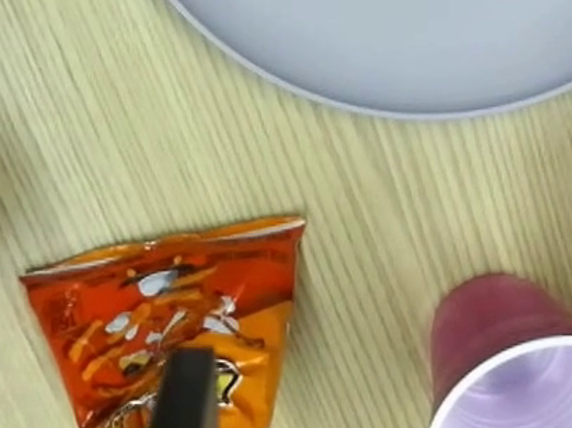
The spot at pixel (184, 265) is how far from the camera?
That's 42.0 centimetres.

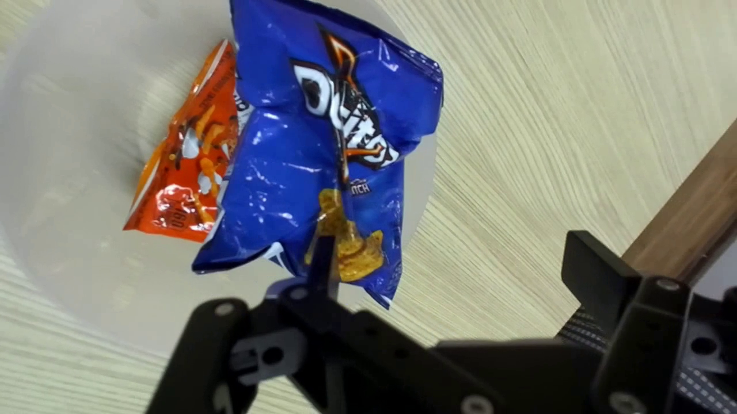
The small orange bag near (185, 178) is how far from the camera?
That's 23.0 centimetres.

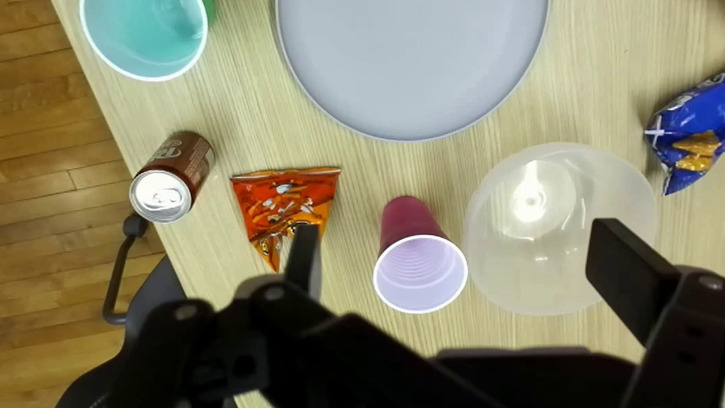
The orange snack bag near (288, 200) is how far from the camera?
That's 53.6 centimetres.

